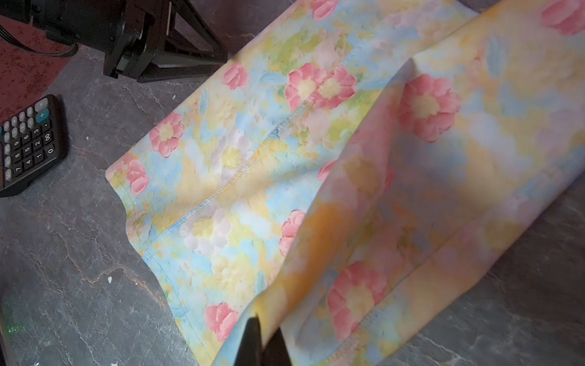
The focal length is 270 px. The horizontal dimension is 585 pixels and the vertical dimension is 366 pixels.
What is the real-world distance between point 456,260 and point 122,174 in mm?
340

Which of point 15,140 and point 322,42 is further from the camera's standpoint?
point 15,140

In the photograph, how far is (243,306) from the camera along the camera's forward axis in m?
0.23

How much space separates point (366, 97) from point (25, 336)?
45.1 centimetres

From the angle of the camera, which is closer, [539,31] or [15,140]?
[539,31]

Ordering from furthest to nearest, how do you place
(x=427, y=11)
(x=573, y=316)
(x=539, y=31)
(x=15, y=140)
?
(x=15, y=140), (x=427, y=11), (x=539, y=31), (x=573, y=316)

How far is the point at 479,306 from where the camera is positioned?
0.662 ft

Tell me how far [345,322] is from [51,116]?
459mm

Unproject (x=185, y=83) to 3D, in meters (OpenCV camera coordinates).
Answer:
(-0.136, -0.117, 0.324)

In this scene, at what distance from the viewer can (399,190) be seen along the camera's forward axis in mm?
211

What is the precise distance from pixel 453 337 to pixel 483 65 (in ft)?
0.59

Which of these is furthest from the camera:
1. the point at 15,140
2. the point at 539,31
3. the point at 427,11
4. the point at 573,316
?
the point at 15,140

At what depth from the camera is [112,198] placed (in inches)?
11.96

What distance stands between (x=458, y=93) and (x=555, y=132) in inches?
2.36

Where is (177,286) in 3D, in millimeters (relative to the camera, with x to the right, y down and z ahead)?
(-115, 95, 255)

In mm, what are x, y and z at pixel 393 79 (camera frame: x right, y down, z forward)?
(78, -76, 226)

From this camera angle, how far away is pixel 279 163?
250 millimetres

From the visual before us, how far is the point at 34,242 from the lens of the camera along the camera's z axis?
1.037 ft

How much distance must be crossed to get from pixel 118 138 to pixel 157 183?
0.10 meters

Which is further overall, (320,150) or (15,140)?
(15,140)

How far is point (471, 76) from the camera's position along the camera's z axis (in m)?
0.22

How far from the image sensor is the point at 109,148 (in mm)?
327

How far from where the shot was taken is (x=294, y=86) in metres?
0.26
